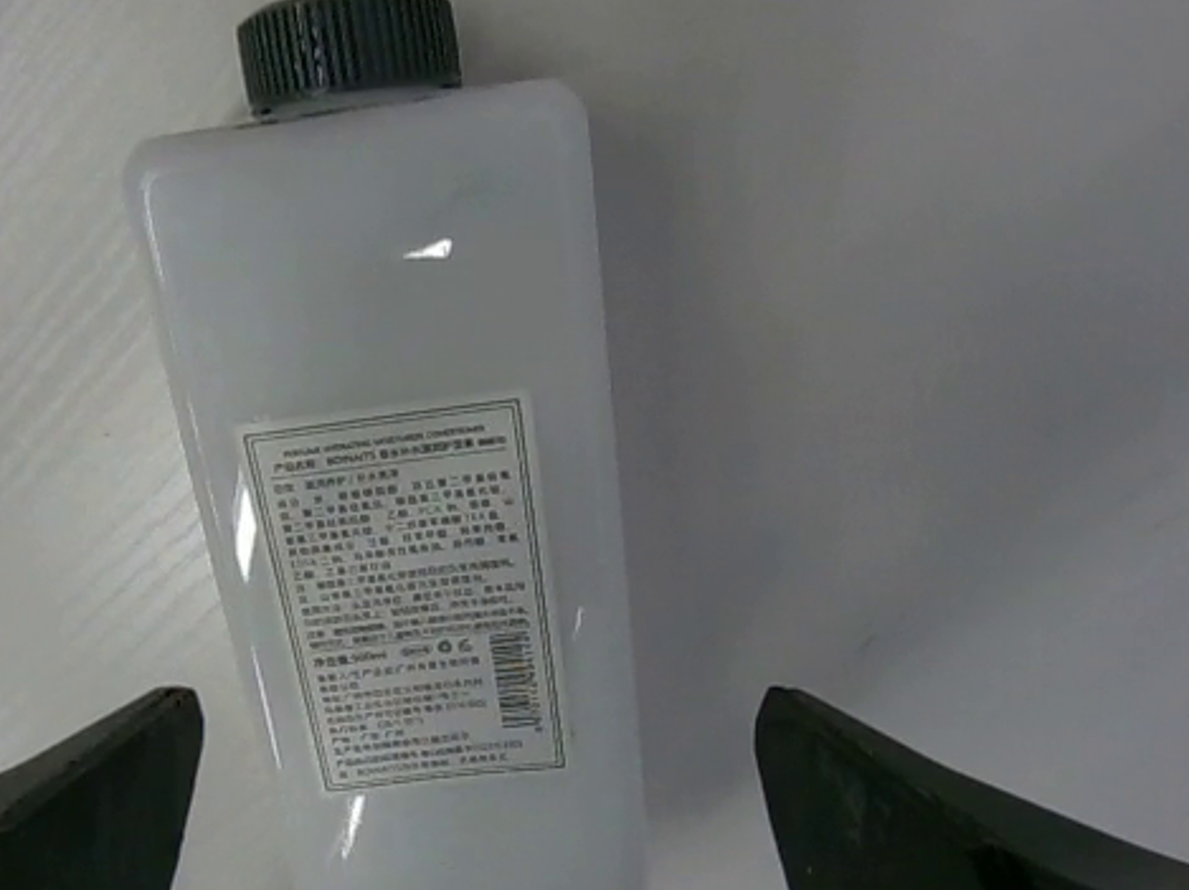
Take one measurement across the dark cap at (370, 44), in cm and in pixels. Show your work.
True size ≈ 3.5 cm
Edge pixels: (243, 65), (455, 30)
Apparent size = √((455 - 243)² + (65 - 30)²) = 215 px
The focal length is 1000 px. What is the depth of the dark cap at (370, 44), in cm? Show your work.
Distance = focal length × true size / apparent size = 1000 × 3.5 / 215 = 16.3 cm
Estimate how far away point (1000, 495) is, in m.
0.216
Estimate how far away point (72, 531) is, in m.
0.225
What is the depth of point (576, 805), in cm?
19.7
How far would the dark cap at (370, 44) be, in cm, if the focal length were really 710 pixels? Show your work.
Distance = focal length × true size / apparent size = 710 × 3.5 / 215 = 11.6 cm
